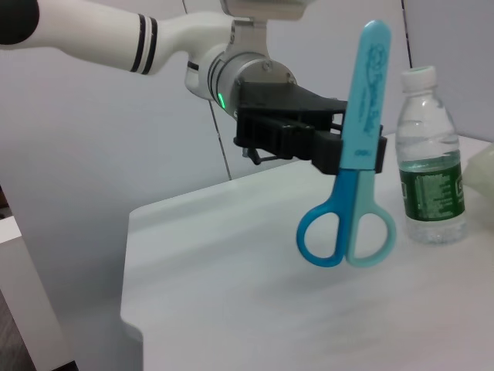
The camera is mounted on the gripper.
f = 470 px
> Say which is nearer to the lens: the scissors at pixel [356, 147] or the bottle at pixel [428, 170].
scissors
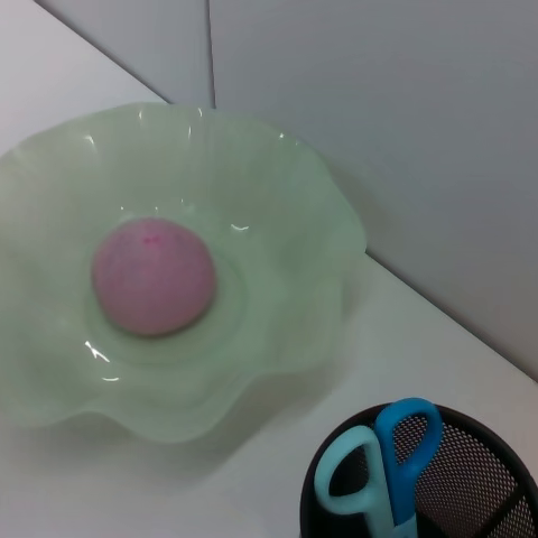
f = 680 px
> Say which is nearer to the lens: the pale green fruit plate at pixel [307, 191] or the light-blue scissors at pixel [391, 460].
light-blue scissors
